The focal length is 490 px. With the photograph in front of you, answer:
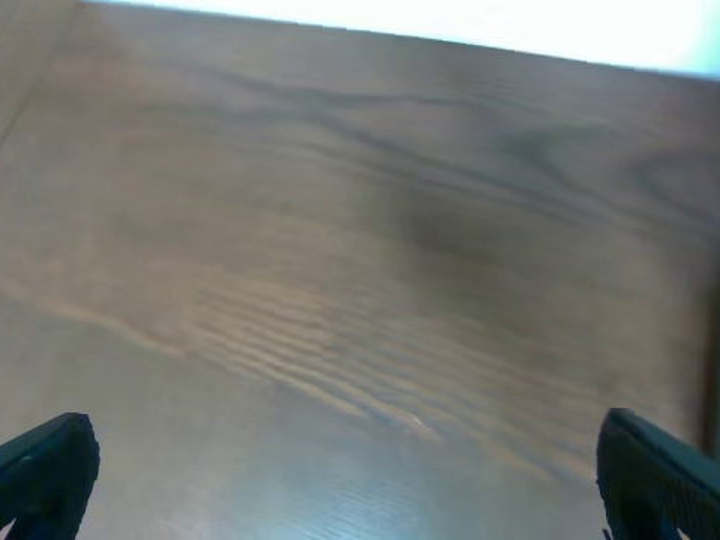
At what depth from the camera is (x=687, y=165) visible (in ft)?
1.33

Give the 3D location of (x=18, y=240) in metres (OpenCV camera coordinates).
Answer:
(-0.335, -0.029, 0.452)

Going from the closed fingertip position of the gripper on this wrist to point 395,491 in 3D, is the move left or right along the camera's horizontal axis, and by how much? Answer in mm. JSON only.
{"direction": "right", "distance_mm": 32}

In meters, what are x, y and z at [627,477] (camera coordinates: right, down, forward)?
(0.045, 0.035, 0.084)

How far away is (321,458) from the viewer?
36.1cm

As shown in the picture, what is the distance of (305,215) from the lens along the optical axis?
0.43 meters

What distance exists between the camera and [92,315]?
1.368 feet

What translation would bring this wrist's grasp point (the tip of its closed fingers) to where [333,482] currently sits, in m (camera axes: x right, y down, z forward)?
(-0.012, 0.121, 0.260)

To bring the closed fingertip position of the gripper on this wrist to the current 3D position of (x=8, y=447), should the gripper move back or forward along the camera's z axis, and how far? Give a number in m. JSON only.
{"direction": "back", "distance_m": 0.021}

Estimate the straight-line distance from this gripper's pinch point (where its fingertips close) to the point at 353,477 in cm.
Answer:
28.5

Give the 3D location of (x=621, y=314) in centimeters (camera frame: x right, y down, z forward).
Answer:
(19.3, 3.3, 37.4)

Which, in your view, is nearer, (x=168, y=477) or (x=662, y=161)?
(x=168, y=477)

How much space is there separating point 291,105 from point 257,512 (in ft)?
1.17

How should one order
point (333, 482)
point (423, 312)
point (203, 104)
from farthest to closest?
point (203, 104) → point (423, 312) → point (333, 482)

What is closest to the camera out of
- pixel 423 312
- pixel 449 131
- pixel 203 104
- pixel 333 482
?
pixel 333 482

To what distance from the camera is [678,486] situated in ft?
0.23

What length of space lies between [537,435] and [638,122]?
0.901ft

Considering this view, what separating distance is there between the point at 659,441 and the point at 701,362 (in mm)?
340

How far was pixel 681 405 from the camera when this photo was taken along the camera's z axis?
350 mm

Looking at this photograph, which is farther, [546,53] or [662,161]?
[546,53]

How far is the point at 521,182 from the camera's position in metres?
0.42

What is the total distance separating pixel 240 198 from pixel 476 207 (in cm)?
20.8

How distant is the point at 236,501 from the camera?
0.36m

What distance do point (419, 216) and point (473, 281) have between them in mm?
71

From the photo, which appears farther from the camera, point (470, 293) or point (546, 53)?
point (546, 53)

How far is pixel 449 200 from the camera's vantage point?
16.49 inches

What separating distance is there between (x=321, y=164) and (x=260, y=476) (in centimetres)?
26.8
